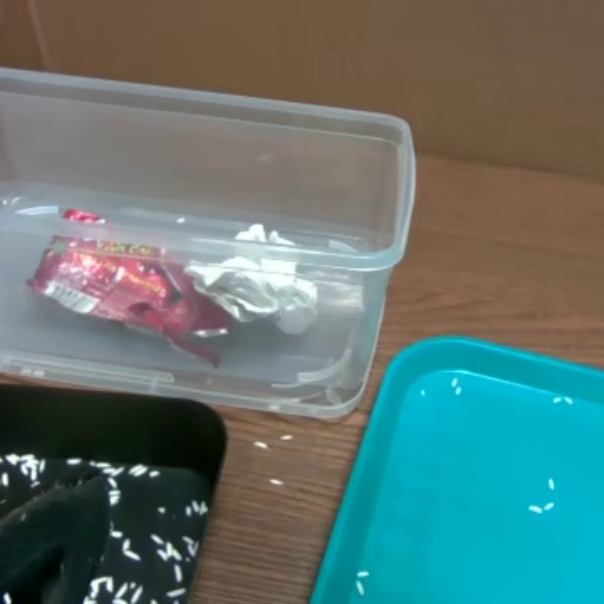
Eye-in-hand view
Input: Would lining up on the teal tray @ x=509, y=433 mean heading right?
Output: Yep
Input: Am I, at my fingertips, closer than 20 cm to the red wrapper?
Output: Nope
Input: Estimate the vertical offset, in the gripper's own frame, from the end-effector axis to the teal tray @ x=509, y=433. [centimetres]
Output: 12 cm down
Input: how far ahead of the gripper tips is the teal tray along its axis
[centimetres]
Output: 17 cm
